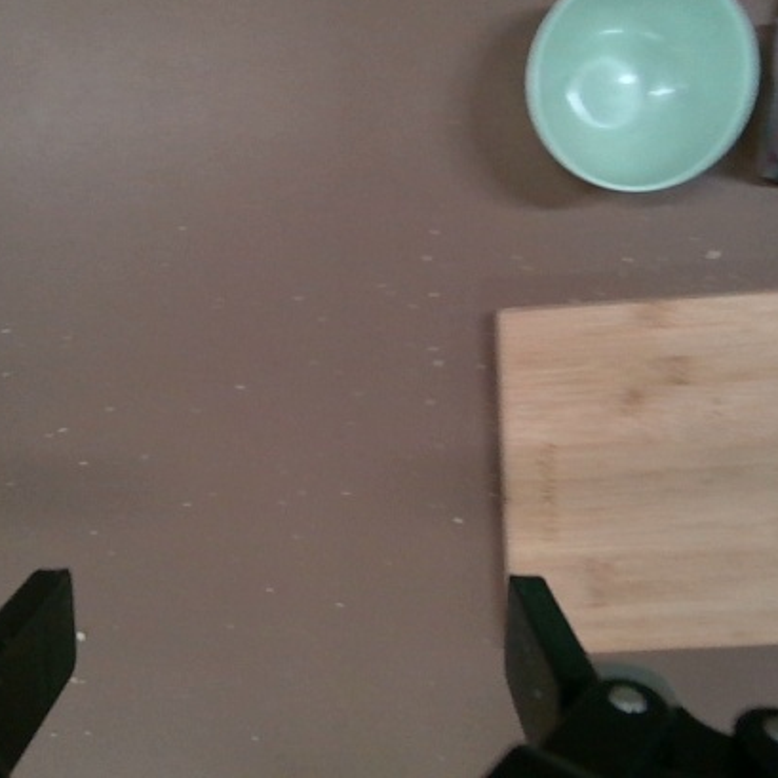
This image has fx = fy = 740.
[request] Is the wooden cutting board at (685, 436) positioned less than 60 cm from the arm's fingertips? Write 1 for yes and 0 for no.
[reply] 1
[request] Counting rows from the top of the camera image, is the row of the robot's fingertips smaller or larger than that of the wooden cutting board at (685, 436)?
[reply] larger
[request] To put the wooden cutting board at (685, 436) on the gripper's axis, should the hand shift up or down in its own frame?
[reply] down
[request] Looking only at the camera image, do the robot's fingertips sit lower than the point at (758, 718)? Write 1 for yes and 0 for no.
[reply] 0
